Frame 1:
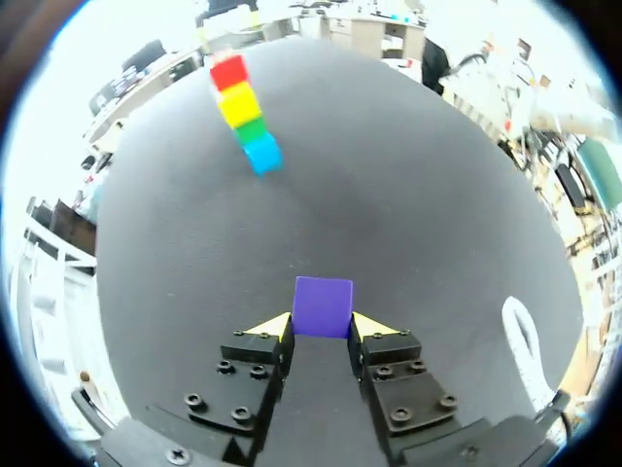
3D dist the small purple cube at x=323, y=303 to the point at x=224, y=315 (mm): 103
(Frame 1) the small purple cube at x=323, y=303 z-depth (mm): 103
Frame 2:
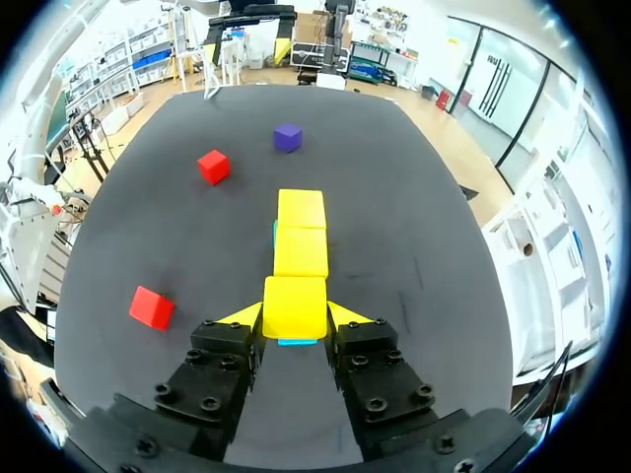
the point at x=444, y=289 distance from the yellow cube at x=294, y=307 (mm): 203
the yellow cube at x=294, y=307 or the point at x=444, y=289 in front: yellow cube at x=294, y=307
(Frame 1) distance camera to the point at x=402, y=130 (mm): 224
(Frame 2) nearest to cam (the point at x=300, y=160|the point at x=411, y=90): point at x=300, y=160
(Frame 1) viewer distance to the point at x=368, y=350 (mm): 69
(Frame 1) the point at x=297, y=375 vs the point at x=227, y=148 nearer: point at x=297, y=375
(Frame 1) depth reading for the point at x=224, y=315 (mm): 153
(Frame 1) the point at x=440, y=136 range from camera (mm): 220
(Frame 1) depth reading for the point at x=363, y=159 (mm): 206
